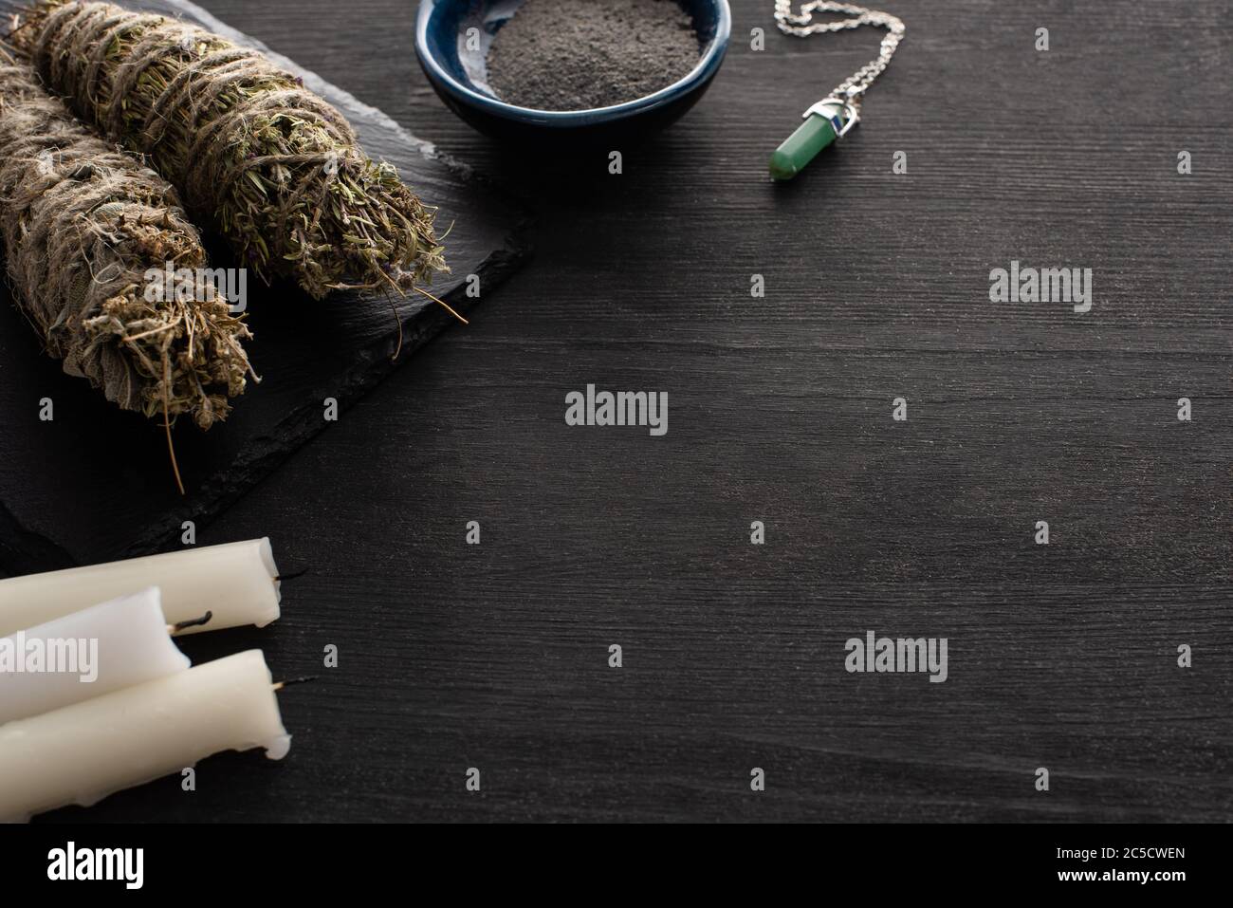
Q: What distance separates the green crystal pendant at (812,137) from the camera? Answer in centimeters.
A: About 55.1 cm
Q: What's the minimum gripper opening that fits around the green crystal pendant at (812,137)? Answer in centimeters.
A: About 1.0 cm
